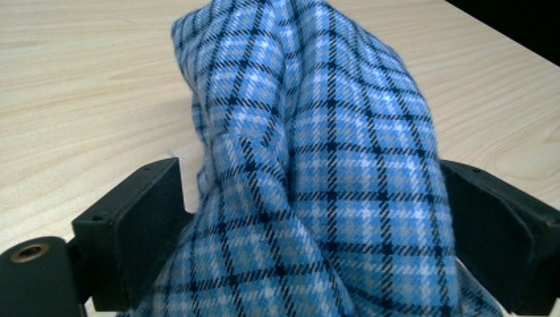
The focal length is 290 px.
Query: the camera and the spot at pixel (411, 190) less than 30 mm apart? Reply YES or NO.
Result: NO
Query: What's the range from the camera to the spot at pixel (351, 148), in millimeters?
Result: 65 mm from the camera.
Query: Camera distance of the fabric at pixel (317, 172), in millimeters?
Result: Its depth is about 66 mm.
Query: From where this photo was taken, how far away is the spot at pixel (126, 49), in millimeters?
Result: The spot at pixel (126, 49) sits about 215 mm away.
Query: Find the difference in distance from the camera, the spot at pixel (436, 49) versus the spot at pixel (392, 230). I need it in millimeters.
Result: The spot at pixel (436, 49) is 233 mm farther back.
